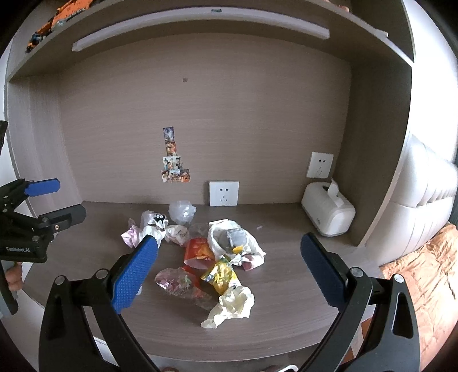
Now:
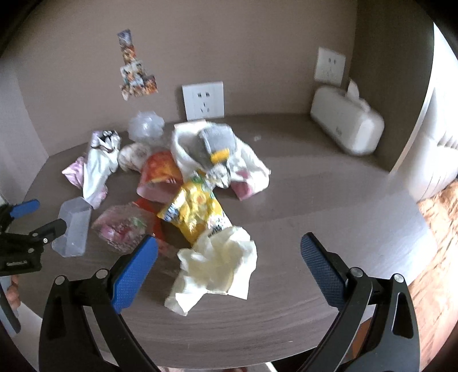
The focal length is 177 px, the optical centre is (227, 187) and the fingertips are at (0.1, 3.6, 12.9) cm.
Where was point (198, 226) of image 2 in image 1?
[223, 285]
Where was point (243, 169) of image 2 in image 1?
[249, 253]
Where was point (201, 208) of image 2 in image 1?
[225, 276]
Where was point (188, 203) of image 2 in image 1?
[218, 272]
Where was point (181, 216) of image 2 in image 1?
[214, 279]
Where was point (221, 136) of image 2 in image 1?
[238, 237]
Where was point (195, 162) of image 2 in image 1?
[222, 249]
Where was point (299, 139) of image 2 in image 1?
[289, 227]
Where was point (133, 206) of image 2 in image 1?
[182, 270]
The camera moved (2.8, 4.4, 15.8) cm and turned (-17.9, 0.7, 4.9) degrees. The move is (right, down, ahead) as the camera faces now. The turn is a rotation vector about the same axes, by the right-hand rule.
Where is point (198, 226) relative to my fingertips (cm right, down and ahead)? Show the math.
In image 1: (223, 285)
Lens distortion: significant, but it mostly cancels in the depth
With the camera's turn undone = (223, 285) rotated by (17.9, -0.7, -4.9) degrees = (227, 222)
Shift in x = 227 − 198 = 29 px
Pixels from centre = 227 − 227 = 0 px
Depth = (focal length × move right − pixels from centre × move ahead) / shift = (177 × 2.8 − 0 × 15.8) / 29 = (495.6 − 0) / 29 = 495.6 / 29 = 17.1 cm
Right of the camera = (x − centre x) × depth / focal length = (198 − 227) × 17.1 / 177 = -2.8 cm
Down from the camera = (y − centre y) × depth / focal length = (226 − 187) × 17.1 / 177 = 3.8 cm
From the fingertips = (right, down, depth) − fingertips = (-2.8, 3.8, 17.1) − (0.1, 3.6, 12.9) = (-2.9, 0.2, 4.2) cm
Would the fingertips close on that exact spot? no
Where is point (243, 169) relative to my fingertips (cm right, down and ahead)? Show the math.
In image 1: (249, 253)
Lens distortion: too large to triangulate
Estimated depth ≈ 20.8 cm
Right of the camera = (x − centre x) × depth / focal length = (243 − 227) × 20.8 / 177 = 1.9 cm
Down from the camera = (y − centre y) × depth / focal length = (169 − 187) × 20.8 / 177 = -2.1 cm
From the fingertips = (right, down, depth) − fingertips = (1.9, -2.1, 20.8) − (0.1, 3.6, 12.9) = (1.8, -5.7, 7.9) cm
Would the fingertips close on that exact spot? no
